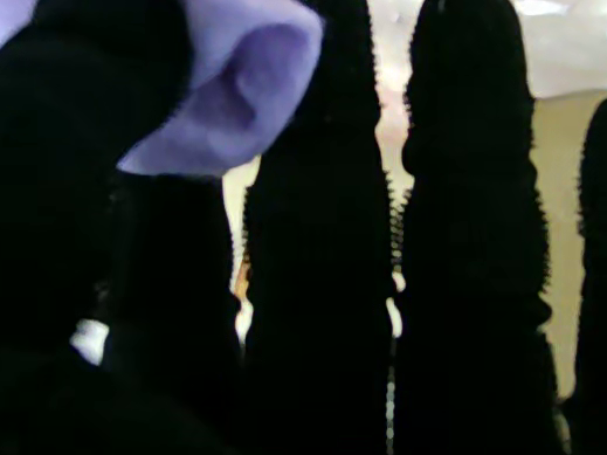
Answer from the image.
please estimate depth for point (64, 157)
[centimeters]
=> 6.8
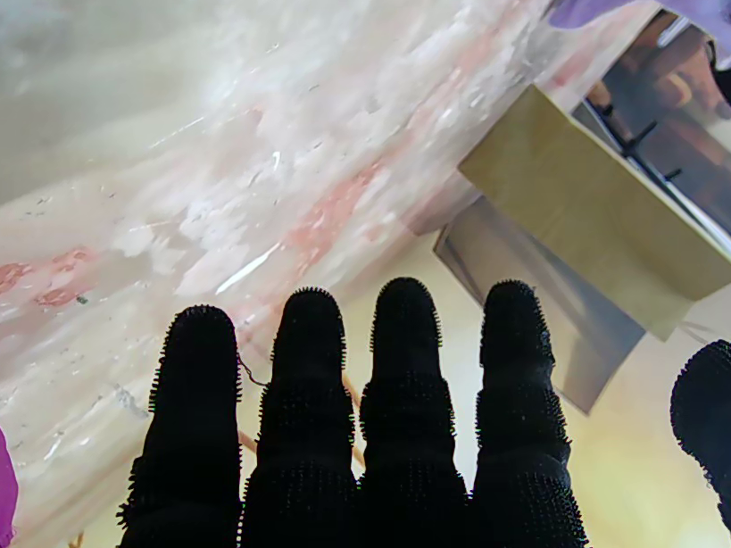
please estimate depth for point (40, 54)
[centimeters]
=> 10.4
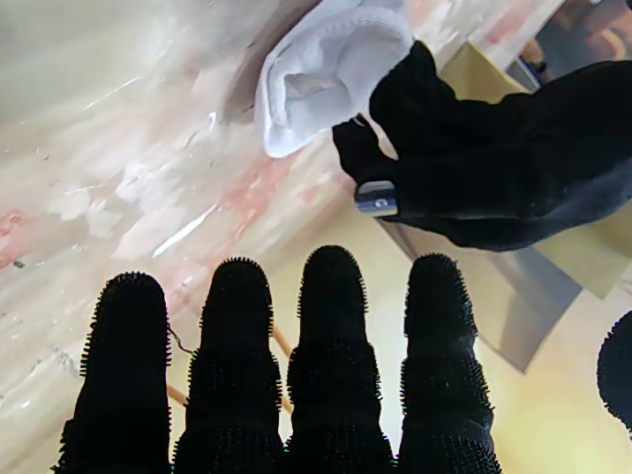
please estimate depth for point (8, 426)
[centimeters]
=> 30.0
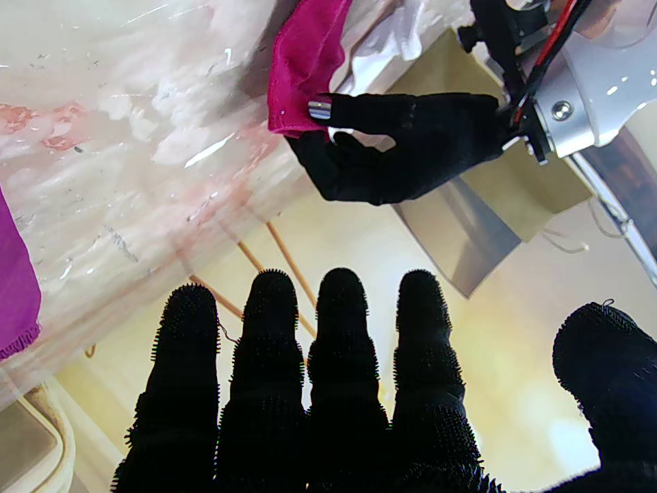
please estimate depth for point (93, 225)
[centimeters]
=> 25.9
